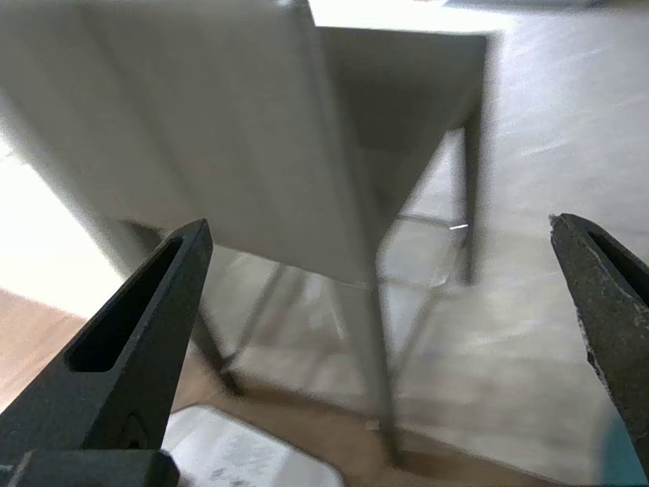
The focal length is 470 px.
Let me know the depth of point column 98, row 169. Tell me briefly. Roughly 0.440m from the viewpoint.
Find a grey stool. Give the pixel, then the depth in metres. column 171, row 129, 0.346m
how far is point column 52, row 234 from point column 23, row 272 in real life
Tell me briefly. Just about 0.144m.
